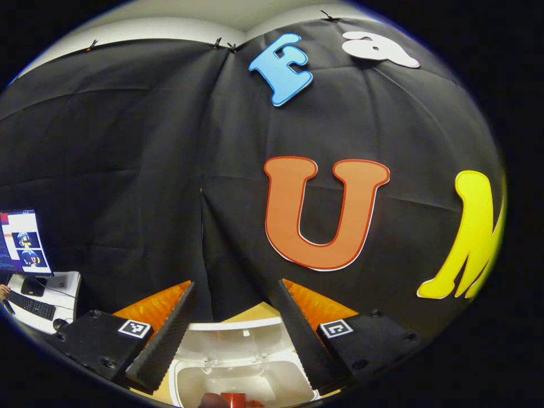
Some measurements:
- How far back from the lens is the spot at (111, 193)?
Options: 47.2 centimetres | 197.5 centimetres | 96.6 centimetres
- 47.2 centimetres
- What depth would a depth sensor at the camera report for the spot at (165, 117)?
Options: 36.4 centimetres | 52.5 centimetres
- 52.5 centimetres
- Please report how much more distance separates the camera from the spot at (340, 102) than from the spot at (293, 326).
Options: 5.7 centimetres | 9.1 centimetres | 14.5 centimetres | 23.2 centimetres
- 23.2 centimetres
